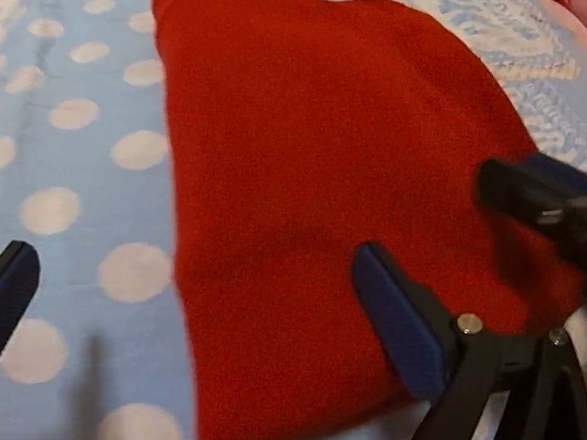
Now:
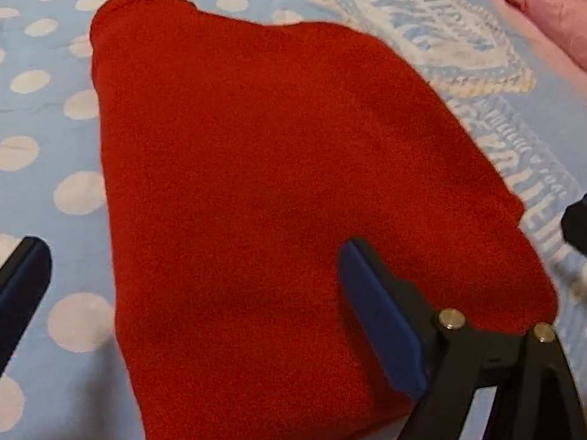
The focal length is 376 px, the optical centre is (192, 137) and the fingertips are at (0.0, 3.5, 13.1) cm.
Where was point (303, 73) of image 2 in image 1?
[361, 44]
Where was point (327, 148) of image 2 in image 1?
[384, 112]
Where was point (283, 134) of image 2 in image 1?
[342, 99]
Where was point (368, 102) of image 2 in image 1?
[423, 72]
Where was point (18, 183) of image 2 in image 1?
[76, 141]
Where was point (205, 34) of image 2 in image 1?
[266, 5]
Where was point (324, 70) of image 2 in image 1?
[380, 42]
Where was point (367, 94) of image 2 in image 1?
[422, 64]
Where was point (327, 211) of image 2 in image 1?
[384, 170]
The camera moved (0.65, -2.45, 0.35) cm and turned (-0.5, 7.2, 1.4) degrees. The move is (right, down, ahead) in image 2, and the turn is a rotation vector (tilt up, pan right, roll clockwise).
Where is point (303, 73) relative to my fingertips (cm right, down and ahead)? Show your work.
In image 1: (361, 44)
Lens distortion: too large to triangulate
Depth ~ 20.3 cm
Right of the camera ~ 6.3 cm
Down from the camera ~ -3.6 cm
Offset = (right, down, depth) - fingertips = (6.3, -3.6, 20.3) - (0.0, 3.5, 13.1) = (6.3, -7.1, 7.2) cm
Would the fingertips close on that exact spot? no
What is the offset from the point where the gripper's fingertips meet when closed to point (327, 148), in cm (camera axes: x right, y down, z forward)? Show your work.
In image 1: (384, 112)
Lens distortion: too large to triangulate
Depth ~ 16.1 cm
Right of the camera ~ 6.0 cm
Down from the camera ~ 0.5 cm
Offset = (right, down, depth) - fingertips = (6.0, 0.5, 16.1) - (0.0, 3.5, 13.1) = (6.0, -3.0, 3.0) cm
Would the fingertips close on that exact spot? no
